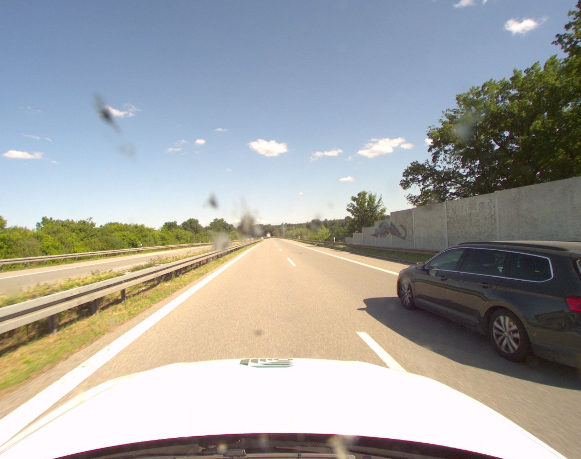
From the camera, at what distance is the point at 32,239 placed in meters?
29.1

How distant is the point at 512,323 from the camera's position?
4.09m

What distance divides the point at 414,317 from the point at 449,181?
48.6 meters

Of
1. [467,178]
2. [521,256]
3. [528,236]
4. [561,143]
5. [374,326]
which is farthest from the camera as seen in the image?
[467,178]

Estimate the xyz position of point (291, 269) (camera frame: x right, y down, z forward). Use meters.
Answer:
(-0.02, 1.83, 15.17)

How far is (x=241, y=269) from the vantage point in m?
15.2

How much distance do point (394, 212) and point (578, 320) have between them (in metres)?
23.8

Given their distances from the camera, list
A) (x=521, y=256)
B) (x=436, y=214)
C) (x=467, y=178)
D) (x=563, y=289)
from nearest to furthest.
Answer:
1. (x=563, y=289)
2. (x=521, y=256)
3. (x=436, y=214)
4. (x=467, y=178)

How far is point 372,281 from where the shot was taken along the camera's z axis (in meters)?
11.1

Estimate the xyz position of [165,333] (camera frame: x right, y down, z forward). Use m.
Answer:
(-2.05, 1.67, 5.11)

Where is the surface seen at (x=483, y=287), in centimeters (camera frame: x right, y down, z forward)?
(255, 77, 460)

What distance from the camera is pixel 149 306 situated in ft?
23.3

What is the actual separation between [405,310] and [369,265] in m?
10.5

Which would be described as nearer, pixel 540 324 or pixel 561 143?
pixel 540 324

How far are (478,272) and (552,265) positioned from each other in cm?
104

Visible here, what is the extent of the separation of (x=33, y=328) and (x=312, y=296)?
18.7 ft

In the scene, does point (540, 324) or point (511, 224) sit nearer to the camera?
point (540, 324)

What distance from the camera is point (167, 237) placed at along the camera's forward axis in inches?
2330

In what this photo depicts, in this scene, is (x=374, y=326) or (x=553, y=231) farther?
(x=553, y=231)

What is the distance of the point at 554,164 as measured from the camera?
3473 centimetres

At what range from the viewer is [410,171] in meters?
46.1

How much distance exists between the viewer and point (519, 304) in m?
3.98

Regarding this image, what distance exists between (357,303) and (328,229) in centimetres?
5968
